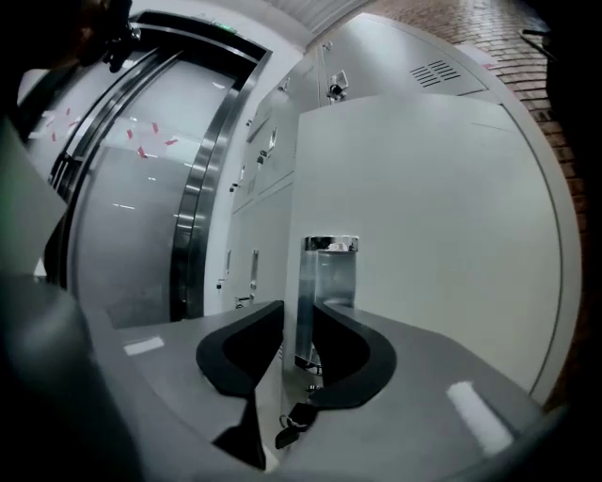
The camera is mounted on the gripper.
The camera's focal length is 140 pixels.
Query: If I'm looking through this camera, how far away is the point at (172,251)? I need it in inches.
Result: 22.3 inches.
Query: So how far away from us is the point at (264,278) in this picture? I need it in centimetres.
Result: 34.2 centimetres.
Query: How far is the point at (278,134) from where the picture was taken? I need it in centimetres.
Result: 44.0 centimetres.
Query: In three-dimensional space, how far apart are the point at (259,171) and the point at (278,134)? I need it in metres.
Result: 0.155 metres.
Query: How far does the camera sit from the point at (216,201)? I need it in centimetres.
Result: 67.7 centimetres.
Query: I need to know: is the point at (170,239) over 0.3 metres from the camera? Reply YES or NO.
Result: YES.
